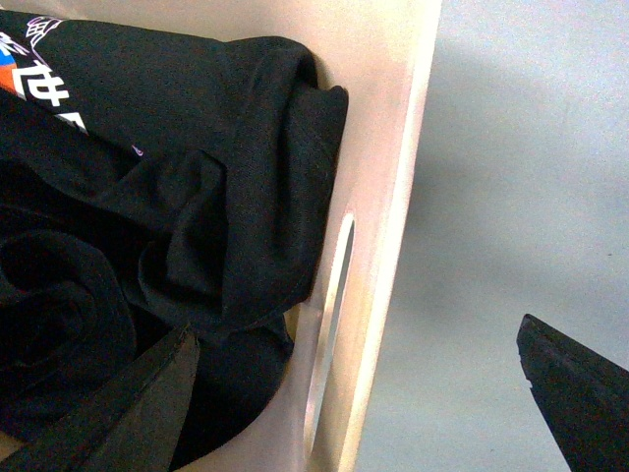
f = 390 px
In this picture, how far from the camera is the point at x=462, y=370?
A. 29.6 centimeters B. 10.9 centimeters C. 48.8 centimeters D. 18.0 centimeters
A. 29.6 centimeters

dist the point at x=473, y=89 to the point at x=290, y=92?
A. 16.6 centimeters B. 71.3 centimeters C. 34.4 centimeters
A. 16.6 centimeters

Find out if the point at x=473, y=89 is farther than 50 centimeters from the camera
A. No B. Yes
A. No

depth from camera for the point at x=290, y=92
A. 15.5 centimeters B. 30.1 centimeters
A. 15.5 centimeters

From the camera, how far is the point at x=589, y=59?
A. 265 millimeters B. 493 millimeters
A. 265 millimeters

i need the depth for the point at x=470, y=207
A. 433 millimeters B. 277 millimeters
B. 277 millimeters

